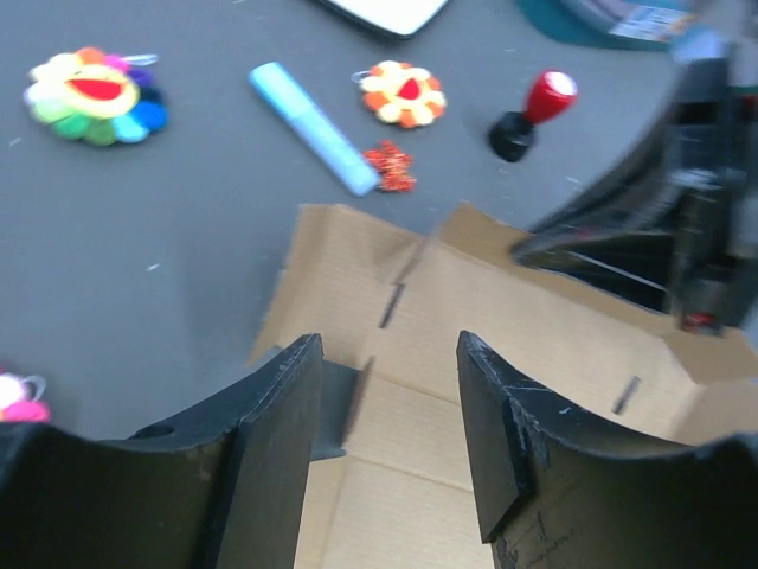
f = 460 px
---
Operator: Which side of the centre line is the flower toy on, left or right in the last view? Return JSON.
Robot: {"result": "left"}
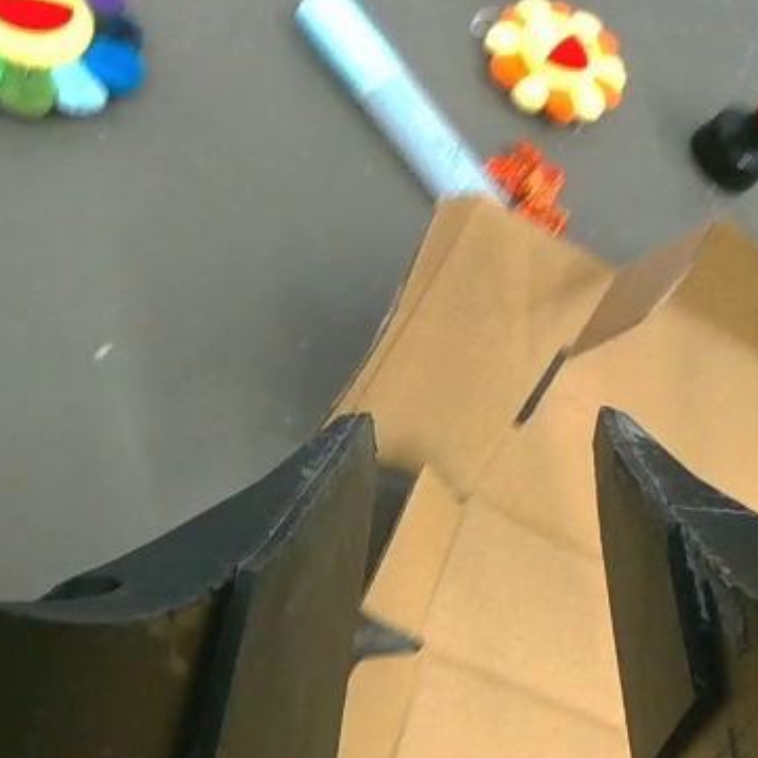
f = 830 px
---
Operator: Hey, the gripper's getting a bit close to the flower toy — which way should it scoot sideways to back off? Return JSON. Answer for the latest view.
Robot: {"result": "right"}
